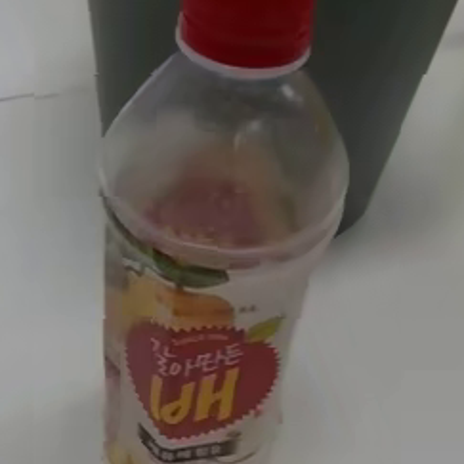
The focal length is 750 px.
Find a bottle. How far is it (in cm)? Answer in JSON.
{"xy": [218, 199], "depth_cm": 18.6}
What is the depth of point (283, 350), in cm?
23.2
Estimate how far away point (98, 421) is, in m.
0.31
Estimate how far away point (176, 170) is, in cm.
18.6
